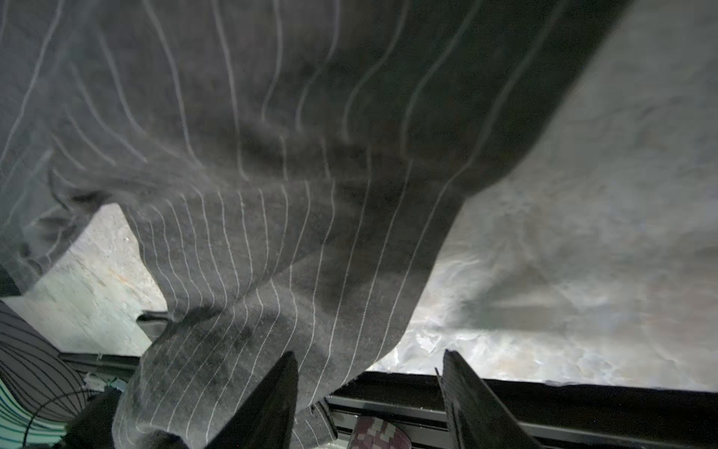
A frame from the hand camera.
How far does the point at 298,289 lie from the point of view of this shot? Reply in plain English. -> The camera sees the point at 298,289 at a depth of 11.6 centimetres.
Is it the case that the point at 330,289 is closer to the camera than the point at 205,326? (Y/N) -> Y
Depth order question: does the point at 123,229 come after the point at 487,155 going away from the camera? (Y/N) -> Y
If I'm looking through this camera, how far away is the point at 547,37? Reply in plain English. -> The depth of the point at 547,37 is 5.5 centimetres.
How far away does the point at 383,400 sit from the point where this was shot? Reply in plain English. -> Measured from the camera, the point at 383,400 is 15.2 centimetres away.
How far would I have to move to get from the point at 383,400 to the point at 487,155 in a straight line? Reply in plain English. -> The 3D distance between the point at 383,400 and the point at 487,155 comes to 14.6 centimetres.
